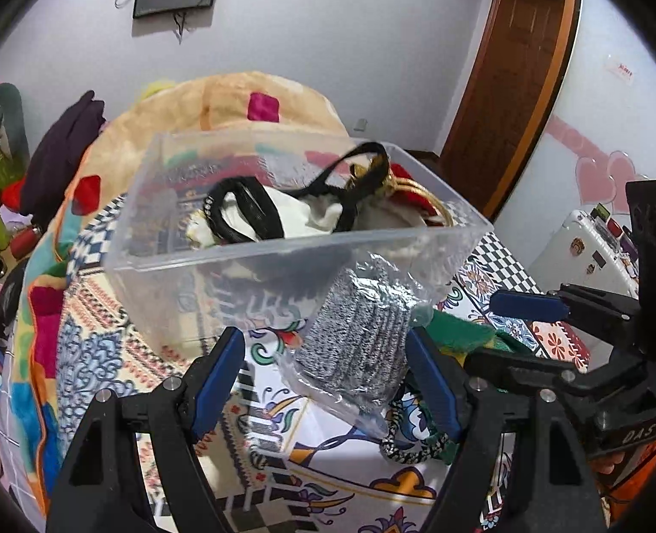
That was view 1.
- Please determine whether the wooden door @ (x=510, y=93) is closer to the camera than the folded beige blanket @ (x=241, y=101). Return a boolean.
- False
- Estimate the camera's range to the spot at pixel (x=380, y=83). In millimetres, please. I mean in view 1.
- Looks like 1433 millimeters.
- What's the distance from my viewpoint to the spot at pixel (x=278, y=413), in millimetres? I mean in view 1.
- Depth: 128 millimeters.
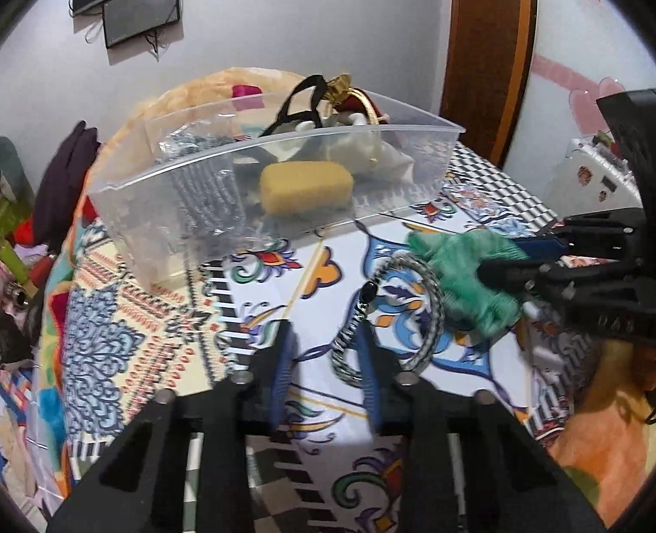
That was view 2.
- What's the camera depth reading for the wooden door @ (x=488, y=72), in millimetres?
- Maybe 1222 millimeters.
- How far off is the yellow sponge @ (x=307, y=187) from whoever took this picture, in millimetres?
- The camera is 154 millimeters from the yellow sponge @ (x=307, y=187).
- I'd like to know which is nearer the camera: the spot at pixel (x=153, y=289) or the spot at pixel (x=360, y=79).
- I'd say the spot at pixel (x=153, y=289).
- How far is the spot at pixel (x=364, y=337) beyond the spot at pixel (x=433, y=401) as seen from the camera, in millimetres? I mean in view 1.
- 51 millimeters, approximately.
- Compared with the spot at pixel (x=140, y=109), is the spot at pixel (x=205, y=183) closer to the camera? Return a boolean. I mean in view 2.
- True
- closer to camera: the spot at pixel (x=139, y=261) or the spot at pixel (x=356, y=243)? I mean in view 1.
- Pretty sure it's the spot at pixel (x=139, y=261).
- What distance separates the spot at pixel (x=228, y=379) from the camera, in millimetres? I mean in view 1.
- Roughly 89 millimeters from the viewpoint.
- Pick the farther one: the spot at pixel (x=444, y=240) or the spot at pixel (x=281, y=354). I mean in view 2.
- The spot at pixel (x=444, y=240) is further away.
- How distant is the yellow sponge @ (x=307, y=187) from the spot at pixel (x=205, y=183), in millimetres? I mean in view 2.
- The distance is about 61 millimeters.
